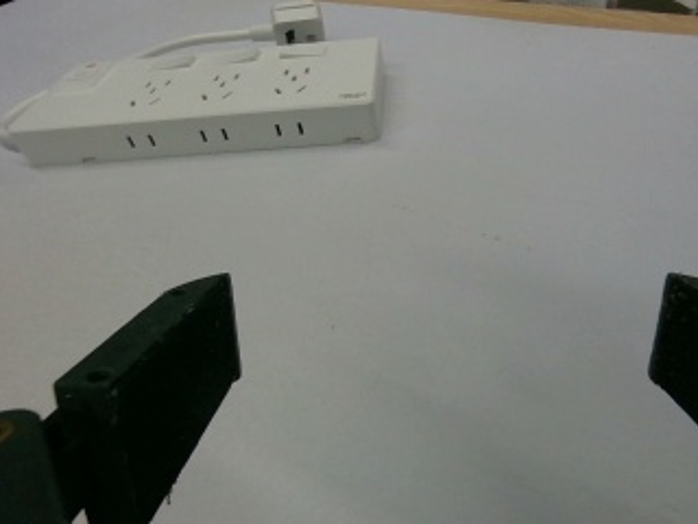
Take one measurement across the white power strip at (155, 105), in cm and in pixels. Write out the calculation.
Actual span ~ 21.6 cm
Endpoints: (19, 116), (380, 89)
Span in the image = sqrt((380 - 19)**2 + (116 - 89)**2) = 362 px
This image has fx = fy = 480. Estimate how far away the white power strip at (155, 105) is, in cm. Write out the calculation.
Distance = focal length * actual span / span in the image = 480 * 21.6 / 362 = 28.6 cm
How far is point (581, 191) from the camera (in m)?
0.22
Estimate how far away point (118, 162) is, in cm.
27.9
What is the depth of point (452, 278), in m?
0.19
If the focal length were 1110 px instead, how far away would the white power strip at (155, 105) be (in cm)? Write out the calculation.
Distance = focal length * actual span / span in the image = 1110 * 21.6 / 362 = 66.2 cm
